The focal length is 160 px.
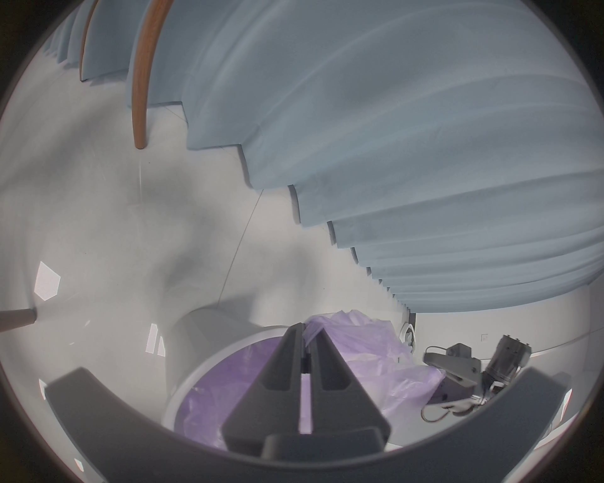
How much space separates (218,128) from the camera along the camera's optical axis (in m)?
0.27

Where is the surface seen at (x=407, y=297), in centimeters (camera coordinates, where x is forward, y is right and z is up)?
(111.9, 83.6, -44.0)

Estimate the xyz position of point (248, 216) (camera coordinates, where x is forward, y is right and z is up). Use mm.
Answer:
(409, -139, 66)

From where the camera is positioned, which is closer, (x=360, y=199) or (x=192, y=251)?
(x=192, y=251)

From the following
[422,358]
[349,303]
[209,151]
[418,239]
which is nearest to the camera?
[209,151]

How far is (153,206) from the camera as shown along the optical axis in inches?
9.77

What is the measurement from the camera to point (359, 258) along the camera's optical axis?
735 millimetres

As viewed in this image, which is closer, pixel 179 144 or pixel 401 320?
pixel 179 144

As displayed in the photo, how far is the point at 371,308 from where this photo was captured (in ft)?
2.85

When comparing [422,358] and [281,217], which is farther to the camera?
[422,358]

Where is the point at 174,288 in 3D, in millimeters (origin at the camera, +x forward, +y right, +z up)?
(264, -250, -92)

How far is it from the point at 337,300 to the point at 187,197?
61.5cm

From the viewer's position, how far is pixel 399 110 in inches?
6.45

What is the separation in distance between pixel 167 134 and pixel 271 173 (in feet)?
0.89

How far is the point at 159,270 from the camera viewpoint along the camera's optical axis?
246mm

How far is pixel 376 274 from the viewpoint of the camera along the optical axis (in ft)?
2.74

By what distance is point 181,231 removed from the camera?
0.29 m

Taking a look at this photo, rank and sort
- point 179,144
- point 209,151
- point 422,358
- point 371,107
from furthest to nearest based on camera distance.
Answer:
point 422,358 > point 209,151 > point 179,144 > point 371,107

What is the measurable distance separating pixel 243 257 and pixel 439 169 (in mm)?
460

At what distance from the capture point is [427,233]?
405 millimetres

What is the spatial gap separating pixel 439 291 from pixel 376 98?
118.9 centimetres

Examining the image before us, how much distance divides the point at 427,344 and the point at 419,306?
0.64 meters

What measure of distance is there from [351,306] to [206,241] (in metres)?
0.65
